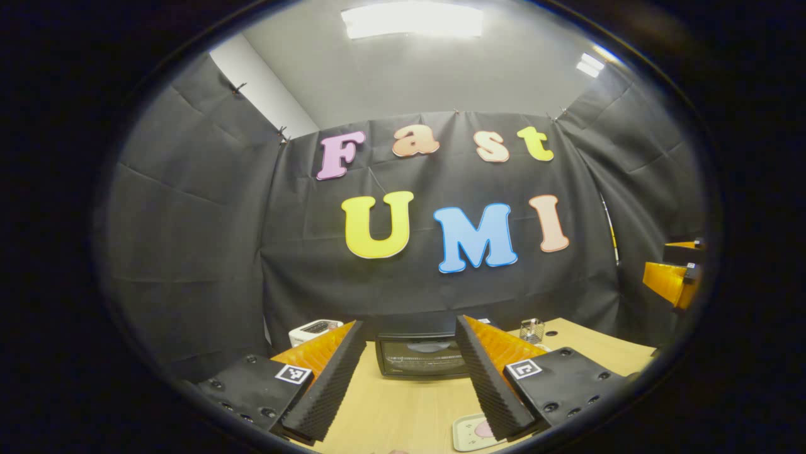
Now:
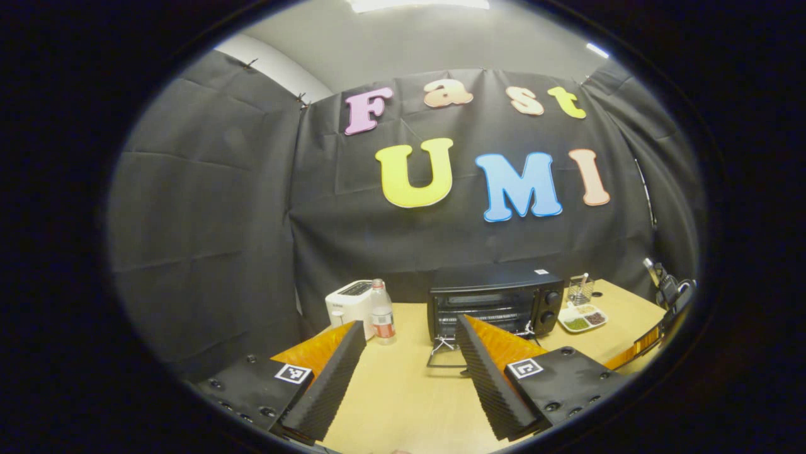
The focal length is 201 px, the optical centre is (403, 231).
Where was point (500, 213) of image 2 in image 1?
[454, 264]
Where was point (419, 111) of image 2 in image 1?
[387, 161]
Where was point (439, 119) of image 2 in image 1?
[404, 170]
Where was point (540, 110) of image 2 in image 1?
[505, 156]
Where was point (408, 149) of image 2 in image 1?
[371, 201]
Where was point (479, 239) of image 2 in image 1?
[433, 288]
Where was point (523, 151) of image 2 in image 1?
[482, 202]
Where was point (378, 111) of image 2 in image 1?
[349, 157]
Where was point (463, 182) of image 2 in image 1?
[421, 235]
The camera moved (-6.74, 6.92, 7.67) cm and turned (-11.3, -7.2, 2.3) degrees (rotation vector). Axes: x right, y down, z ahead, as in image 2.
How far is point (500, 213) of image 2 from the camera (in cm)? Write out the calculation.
Match in image 1: (454, 264)
Lens distortion: too large to triangulate
Depth by eye ≈ 77.3 cm
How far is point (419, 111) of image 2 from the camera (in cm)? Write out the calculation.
Match in image 1: (387, 161)
Lens distortion: too large to triangulate
Depth by eye ≈ 89.3 cm
